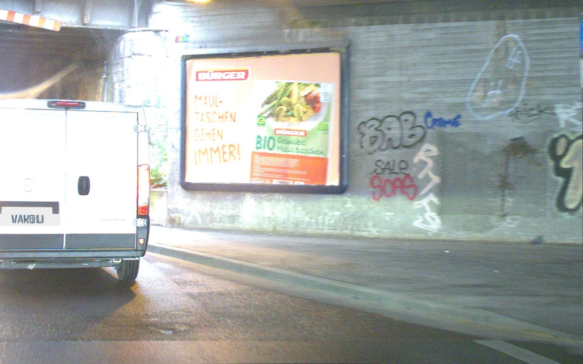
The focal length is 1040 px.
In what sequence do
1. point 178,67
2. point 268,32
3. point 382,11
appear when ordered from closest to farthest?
1. point 382,11
2. point 268,32
3. point 178,67

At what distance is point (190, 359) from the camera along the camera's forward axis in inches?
324

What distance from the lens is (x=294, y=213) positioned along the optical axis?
20480mm

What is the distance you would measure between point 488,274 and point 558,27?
6259 mm

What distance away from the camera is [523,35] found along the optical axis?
1820 centimetres

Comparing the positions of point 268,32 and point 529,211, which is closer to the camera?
point 529,211

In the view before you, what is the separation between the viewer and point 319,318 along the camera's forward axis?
1061cm

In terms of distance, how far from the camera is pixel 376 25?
64.1 ft

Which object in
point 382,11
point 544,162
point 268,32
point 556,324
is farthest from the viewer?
point 268,32

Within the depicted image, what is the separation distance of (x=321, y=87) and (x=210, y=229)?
3.83 metres

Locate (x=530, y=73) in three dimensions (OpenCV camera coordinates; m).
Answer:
(4.19, -1.81, 18.11)

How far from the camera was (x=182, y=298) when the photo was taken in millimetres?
11834

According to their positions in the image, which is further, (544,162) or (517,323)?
(544,162)

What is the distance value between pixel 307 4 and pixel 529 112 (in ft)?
14.9

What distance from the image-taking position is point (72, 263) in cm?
1164

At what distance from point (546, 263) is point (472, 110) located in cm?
458

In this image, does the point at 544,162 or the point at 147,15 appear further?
the point at 147,15

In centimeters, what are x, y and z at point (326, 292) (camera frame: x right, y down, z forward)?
(44, 136, 1245)

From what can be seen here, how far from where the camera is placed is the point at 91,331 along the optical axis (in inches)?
373

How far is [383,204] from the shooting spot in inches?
770

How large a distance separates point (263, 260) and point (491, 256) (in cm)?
356

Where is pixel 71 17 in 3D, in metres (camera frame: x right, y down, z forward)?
(-5.12, -3.77, 24.43)

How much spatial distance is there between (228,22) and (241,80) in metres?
1.26
